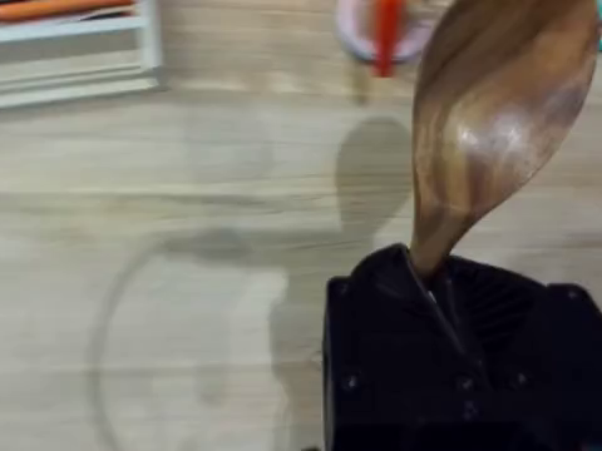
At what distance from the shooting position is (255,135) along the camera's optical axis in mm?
396

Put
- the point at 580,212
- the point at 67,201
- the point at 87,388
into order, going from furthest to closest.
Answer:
the point at 580,212 → the point at 67,201 → the point at 87,388

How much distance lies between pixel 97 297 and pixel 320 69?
269 millimetres

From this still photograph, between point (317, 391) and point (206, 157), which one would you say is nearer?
point (317, 391)

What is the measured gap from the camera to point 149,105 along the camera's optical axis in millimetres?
393

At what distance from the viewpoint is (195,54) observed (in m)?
0.41

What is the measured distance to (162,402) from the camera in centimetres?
35.4

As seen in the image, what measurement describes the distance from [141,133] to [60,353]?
0.609ft

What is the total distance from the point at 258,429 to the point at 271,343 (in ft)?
0.21

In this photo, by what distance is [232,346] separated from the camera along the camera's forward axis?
365 mm

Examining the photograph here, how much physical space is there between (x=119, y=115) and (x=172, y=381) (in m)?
0.22

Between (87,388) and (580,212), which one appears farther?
(580,212)

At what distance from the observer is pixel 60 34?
35.0cm

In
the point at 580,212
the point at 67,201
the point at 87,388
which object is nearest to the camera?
the point at 87,388

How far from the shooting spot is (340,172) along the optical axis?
15.59 inches

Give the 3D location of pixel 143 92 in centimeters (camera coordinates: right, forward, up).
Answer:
(-13.2, 39.2, 11.3)

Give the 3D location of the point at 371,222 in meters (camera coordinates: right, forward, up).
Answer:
(0.061, 0.390, 0.003)

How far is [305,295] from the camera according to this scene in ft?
1.24

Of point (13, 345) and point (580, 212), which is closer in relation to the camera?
point (13, 345)

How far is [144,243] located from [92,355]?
0.09 meters

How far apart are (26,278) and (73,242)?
0.04m

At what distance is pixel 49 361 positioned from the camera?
0.35 meters

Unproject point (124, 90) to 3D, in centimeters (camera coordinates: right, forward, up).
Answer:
(-14.6, 38.6, 11.2)
